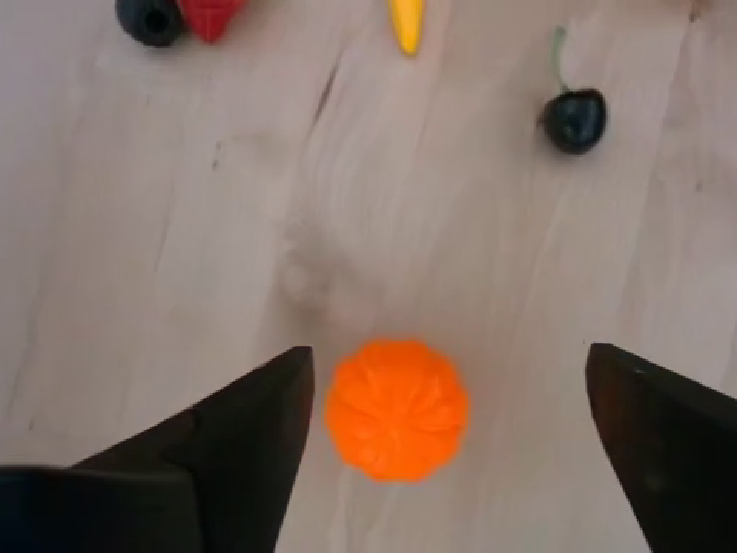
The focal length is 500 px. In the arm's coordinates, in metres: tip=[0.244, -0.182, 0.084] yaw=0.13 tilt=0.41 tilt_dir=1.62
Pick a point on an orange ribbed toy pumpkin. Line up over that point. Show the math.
Orange ribbed toy pumpkin: pixel (396, 400)
Where the gripper would land: (414, 344)
Error right in the image: about -0.007 m
Error up in the image: about -0.018 m
Image right, in the arm's axes = (cos(yaw), sin(yaw)) = (cos(0.13), sin(0.13)) = (0.992, 0.130)
Image up, in the arm's axes = (-sin(yaw), cos(yaw)) = (-0.130, 0.992)
Move = error right * image right + error up * image up = -0.007 * (0.992, 0.130) + (-0.018) * (-0.130, 0.992) = (-0.005, -0.019) m
Target = tip + move = (0.244, -0.182) + (-0.005, -0.019) = (0.239, -0.201) m
Length of the move = sqrt((-0.005)^2 + (-0.019)^2) = 0.01965 m
Lined up already (within 0.02 m)? 0.01965 < 0.02, so yes
